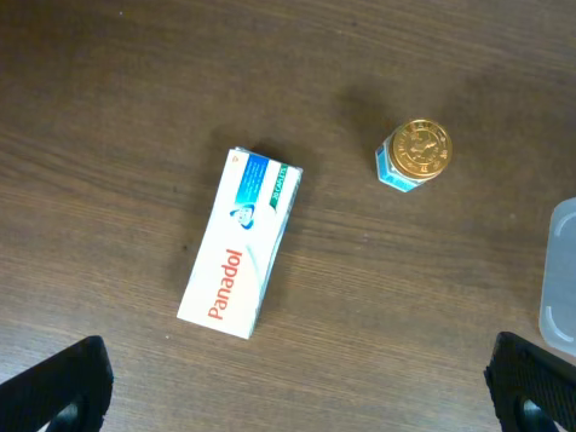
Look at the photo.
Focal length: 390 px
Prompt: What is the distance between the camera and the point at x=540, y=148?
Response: 0.302 m

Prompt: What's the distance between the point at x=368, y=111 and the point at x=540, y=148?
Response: 0.140 m

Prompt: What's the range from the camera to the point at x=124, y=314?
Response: 0.289 m

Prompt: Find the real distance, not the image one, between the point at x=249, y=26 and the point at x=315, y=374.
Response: 0.273 m

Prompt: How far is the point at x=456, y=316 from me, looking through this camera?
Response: 0.288 m

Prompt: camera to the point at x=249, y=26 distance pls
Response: 0.314 m

